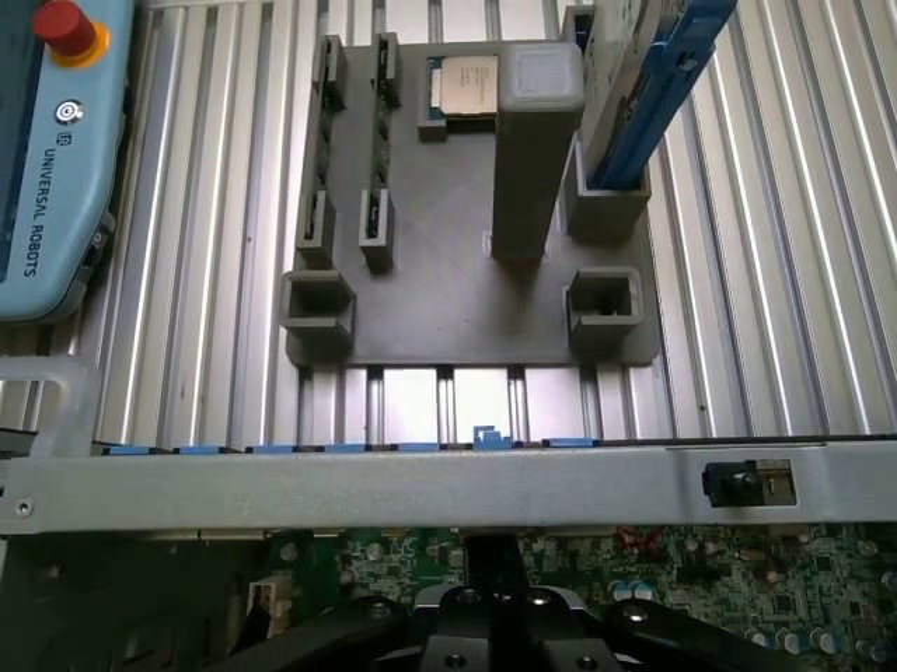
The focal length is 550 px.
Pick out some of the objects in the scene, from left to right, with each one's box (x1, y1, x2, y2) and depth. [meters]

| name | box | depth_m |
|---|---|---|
| green circuit board | [269, 525, 897, 672] | 0.247 |
| CPU processor chip | [432, 56, 498, 118] | 0.338 |
| gray rectangular post | [492, 42, 584, 260] | 0.186 |
| blue plastic tool | [589, 0, 737, 190] | 0.206 |

